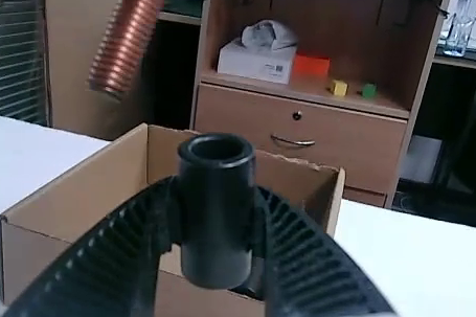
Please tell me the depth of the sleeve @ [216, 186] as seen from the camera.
Around 122 millimeters
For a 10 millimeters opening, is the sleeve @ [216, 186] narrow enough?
No
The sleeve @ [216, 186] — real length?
Around 45 millimeters
